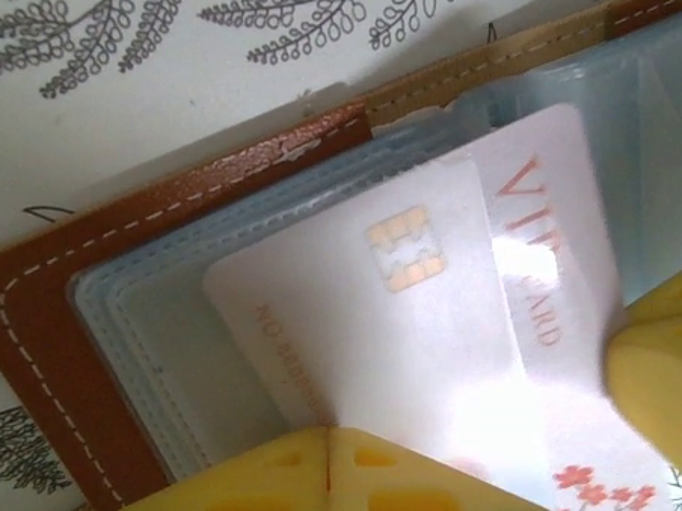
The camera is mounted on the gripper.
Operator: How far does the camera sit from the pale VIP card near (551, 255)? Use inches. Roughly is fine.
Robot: About 4 inches from the camera.
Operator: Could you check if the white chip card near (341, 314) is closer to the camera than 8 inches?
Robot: Yes.
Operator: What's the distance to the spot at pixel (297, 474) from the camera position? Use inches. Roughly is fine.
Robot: It's 3 inches away.
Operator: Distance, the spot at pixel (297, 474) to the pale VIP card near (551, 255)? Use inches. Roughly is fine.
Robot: My estimate is 2 inches.
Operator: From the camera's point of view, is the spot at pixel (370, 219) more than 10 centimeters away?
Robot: No.
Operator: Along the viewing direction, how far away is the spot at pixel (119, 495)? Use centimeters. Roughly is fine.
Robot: Looks like 8 centimeters.
